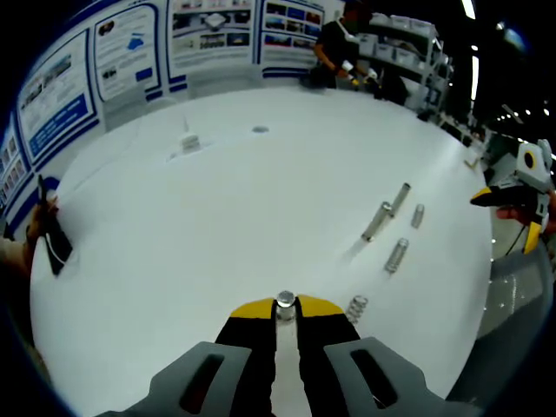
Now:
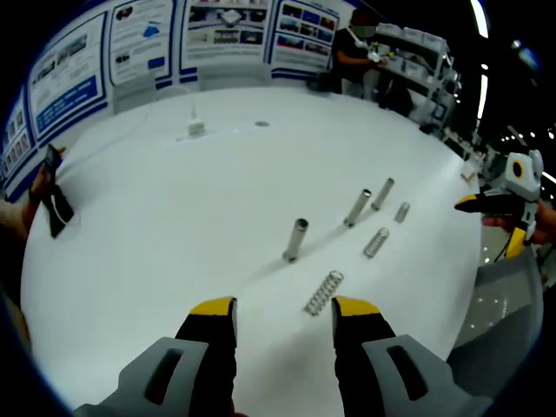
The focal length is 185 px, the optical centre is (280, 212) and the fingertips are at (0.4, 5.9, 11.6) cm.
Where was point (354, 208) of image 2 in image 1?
[373, 223]
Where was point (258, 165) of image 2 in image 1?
[261, 179]
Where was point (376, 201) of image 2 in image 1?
[392, 208]
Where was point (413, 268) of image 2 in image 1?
[434, 276]
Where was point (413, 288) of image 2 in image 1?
[435, 297]
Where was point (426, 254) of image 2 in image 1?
[445, 259]
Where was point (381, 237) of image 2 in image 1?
[401, 249]
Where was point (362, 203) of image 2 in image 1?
[381, 217]
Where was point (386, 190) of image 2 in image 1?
[402, 196]
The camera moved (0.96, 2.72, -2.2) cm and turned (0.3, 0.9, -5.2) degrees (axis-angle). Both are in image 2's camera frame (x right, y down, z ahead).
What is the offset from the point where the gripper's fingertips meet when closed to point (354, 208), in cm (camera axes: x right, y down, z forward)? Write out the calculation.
In image 1: (373, 223)
Lens distortion: too large to triangulate
Depth ~ 21.9 cm
Right of the camera ~ 9.2 cm
Down from the camera ~ -0.5 cm
Offset = (right, down, depth) - fingertips = (9.2, -0.5, 21.9) - (0.4, 5.9, 11.6) = (8.8, -6.4, 10.3) cm
Would the fingertips close on that exact spot? no
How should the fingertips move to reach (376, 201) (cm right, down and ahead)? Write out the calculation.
In image 1: (392, 208)
Lens distortion: too large to triangulate
Depth ~ 26.1 cm
Right of the camera ~ 15.0 cm
Down from the camera ~ -1.8 cm
Offset = (right, down, depth) - fingertips = (15.0, -1.8, 26.1) - (0.4, 5.9, 11.6) = (14.6, -7.7, 14.5) cm
Would the fingertips close on that exact spot? no
